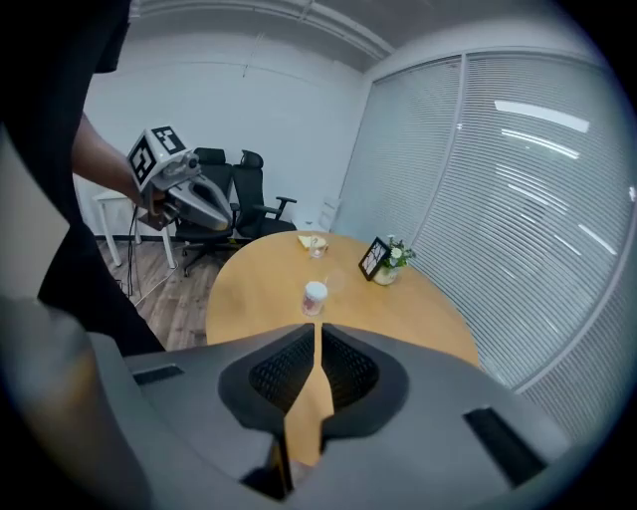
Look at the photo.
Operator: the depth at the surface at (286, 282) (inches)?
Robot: 18.1 in, roughly.
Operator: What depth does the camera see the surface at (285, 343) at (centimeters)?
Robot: That's 7.5 cm.
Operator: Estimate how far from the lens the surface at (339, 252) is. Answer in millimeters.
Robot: I'd say 755 mm.
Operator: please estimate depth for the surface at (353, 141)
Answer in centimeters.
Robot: Maybe 165.6 cm.
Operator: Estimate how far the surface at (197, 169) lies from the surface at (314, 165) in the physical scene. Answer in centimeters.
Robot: That's roughly 186.8 cm.
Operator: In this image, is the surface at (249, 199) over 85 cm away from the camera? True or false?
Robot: True.
